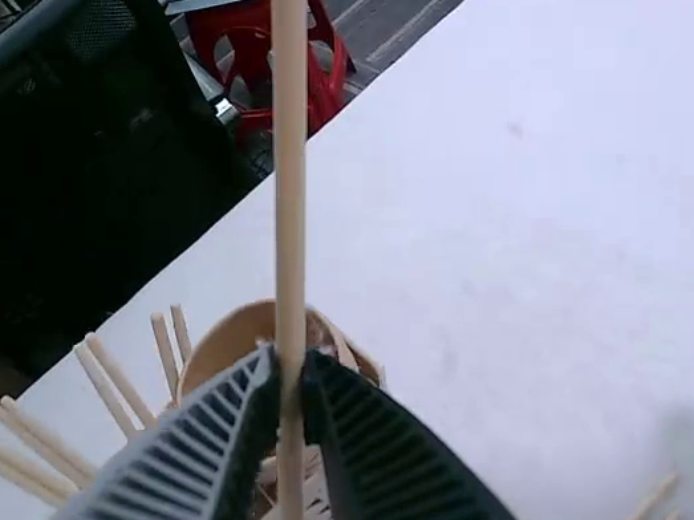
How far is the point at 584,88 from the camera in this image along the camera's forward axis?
53.6cm

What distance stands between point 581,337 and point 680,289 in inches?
2.91

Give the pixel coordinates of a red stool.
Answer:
(325, 98)

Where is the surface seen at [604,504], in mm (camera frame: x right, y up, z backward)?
(146, -139, -349)

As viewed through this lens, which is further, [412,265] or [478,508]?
[412,265]

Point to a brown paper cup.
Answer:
(232, 341)

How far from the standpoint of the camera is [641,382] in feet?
1.258

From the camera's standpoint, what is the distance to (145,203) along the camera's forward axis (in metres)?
0.754

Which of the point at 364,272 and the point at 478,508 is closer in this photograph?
the point at 478,508

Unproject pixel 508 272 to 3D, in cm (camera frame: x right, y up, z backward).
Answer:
(12.1, -0.9, -45.5)

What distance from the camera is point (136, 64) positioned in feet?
2.103

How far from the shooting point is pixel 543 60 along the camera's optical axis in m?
0.571

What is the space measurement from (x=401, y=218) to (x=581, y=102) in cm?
18.4

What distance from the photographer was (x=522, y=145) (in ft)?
1.715

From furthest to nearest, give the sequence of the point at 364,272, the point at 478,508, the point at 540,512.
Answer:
the point at 364,272, the point at 540,512, the point at 478,508

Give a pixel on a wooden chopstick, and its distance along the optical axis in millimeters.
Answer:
(288, 141), 117 millimeters

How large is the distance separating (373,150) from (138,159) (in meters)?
0.306

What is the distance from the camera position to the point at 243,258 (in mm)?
556

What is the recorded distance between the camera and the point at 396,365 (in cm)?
43.9

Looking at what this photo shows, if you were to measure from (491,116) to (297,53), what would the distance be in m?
0.470
